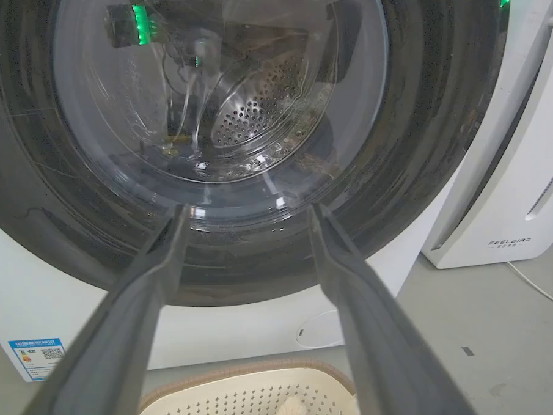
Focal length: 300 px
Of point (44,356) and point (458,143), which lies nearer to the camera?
That would be point (458,143).
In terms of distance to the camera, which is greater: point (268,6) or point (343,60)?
The farther one is point (343,60).
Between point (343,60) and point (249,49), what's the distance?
Estimated: 0.099 meters.
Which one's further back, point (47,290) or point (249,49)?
Farther: point (47,290)
